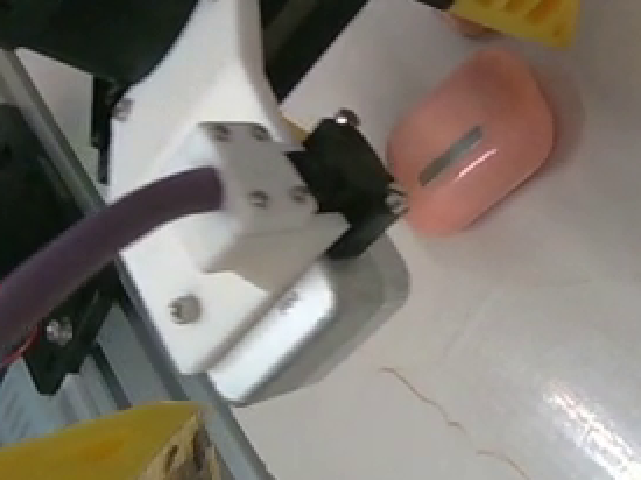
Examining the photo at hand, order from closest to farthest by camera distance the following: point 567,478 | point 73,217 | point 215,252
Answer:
point 215,252
point 567,478
point 73,217

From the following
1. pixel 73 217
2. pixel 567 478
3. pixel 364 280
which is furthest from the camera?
pixel 73 217

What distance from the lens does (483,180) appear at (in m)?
0.268

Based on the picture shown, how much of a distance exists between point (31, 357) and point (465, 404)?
271 mm

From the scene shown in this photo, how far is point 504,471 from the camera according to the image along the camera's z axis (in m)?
0.267

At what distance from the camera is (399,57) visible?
32.9 cm

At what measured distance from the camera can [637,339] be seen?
24.0 centimetres

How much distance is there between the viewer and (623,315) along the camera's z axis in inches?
9.59

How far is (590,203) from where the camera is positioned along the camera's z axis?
0.843 ft

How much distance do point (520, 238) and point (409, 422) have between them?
0.070m

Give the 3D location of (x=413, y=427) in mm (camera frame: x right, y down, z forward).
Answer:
(30, 59, 297)

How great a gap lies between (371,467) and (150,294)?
0.139 meters

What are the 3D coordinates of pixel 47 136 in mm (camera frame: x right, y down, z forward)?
(-153, -60, 545)

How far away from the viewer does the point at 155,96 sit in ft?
0.670

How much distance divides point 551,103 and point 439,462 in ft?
0.376

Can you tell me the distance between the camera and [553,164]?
269 millimetres

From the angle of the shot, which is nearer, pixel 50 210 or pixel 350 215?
pixel 350 215

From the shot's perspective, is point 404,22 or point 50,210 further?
point 50,210

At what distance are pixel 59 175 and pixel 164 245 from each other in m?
0.347

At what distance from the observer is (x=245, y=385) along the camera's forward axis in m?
0.188

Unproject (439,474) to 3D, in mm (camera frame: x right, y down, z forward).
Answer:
(37, 71, 286)
